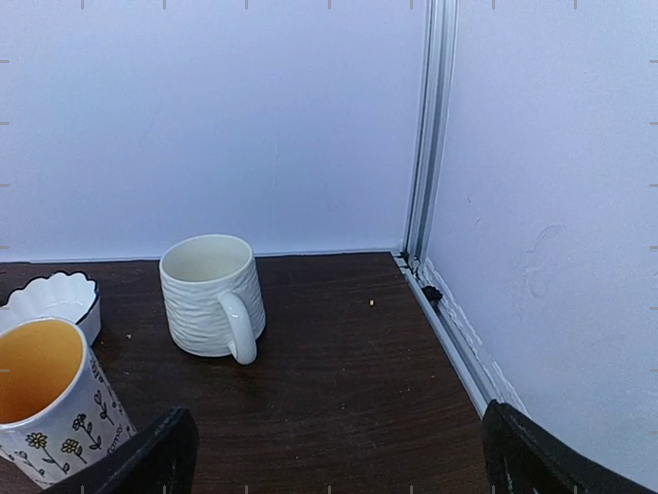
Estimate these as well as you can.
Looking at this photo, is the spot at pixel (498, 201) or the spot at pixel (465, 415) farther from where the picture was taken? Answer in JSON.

{"estimate": "spot at pixel (498, 201)"}

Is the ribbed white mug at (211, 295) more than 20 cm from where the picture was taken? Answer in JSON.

{"estimate": true}

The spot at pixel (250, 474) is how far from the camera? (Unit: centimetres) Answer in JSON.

{"estimate_cm": 20.7}

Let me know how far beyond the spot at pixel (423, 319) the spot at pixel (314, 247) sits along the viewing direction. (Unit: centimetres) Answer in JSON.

{"estimate_cm": 15.2}

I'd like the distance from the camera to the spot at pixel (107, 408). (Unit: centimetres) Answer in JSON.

{"estimate_cm": 15.5}

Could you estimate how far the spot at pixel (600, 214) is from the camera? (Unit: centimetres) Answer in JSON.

{"estimate_cm": 20.6}

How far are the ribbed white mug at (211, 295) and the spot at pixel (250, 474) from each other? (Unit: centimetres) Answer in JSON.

{"estimate_cm": 14.7}

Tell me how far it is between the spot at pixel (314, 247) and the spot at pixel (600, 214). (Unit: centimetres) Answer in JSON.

{"estimate_cm": 39.4}

